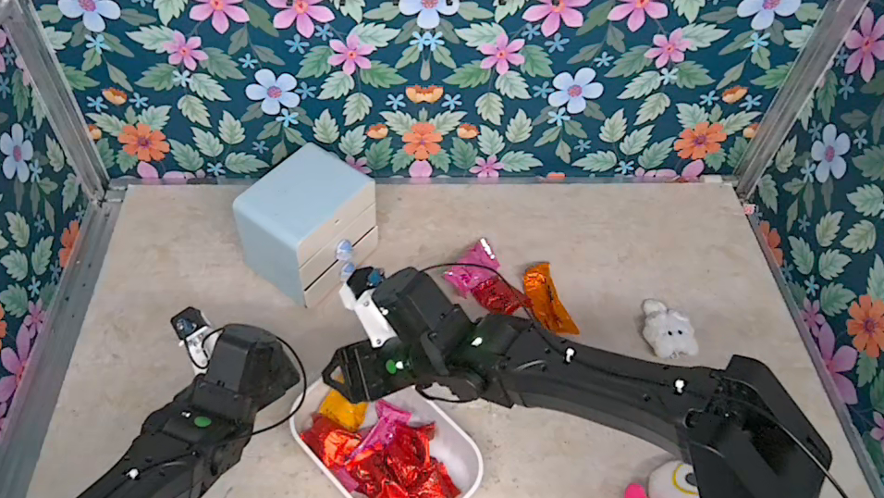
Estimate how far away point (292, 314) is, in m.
1.049
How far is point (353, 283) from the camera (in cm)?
79.1
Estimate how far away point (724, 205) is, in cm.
119.8
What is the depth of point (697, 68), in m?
1.087
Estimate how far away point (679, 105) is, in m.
1.142
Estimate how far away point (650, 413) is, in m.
0.519
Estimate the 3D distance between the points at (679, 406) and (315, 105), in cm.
80.3
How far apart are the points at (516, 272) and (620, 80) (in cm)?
35.5
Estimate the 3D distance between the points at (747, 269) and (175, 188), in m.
0.994
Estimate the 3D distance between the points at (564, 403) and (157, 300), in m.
0.711
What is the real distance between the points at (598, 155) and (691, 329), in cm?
37.5
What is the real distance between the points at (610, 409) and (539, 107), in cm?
71.4
